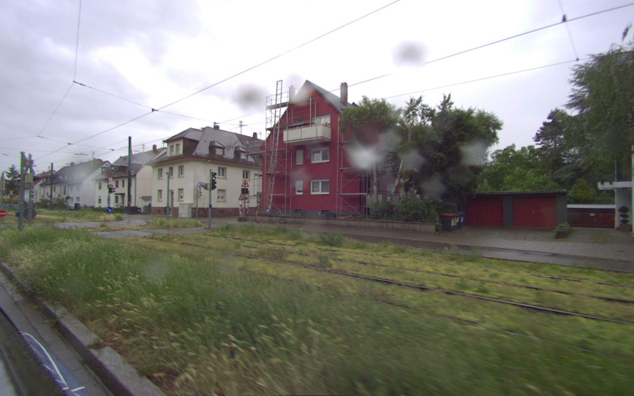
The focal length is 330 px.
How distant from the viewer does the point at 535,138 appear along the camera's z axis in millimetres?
47696

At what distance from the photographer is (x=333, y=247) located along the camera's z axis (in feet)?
40.1

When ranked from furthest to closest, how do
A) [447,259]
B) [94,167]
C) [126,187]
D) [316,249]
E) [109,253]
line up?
1. [94,167]
2. [126,187]
3. [316,249]
4. [447,259]
5. [109,253]

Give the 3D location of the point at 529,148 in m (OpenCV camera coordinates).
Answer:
(33.63, -7.36, 50.85)

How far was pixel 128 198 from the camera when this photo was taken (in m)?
57.7

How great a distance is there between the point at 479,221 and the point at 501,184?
2804 cm

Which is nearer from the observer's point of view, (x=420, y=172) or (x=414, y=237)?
(x=414, y=237)

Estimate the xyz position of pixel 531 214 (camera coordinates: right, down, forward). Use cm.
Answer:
(1478, 112, 2218)

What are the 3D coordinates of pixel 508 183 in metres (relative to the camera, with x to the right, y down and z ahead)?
(25.12, -1.63, 42.23)

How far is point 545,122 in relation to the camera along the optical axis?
49664 millimetres

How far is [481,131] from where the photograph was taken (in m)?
21.3

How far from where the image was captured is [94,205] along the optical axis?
223 feet

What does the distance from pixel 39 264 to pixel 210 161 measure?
110 ft

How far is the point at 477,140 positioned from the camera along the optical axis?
74.6 ft

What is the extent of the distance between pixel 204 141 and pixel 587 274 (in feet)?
134

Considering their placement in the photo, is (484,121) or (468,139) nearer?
(468,139)

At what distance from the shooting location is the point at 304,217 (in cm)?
2916

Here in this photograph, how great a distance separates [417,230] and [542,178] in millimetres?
28737

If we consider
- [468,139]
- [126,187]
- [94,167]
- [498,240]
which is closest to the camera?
[498,240]

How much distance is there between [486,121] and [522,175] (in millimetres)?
22503

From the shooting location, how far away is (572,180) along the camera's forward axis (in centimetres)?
4161

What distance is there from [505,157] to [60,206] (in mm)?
96099

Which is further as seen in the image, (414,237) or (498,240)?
(414,237)
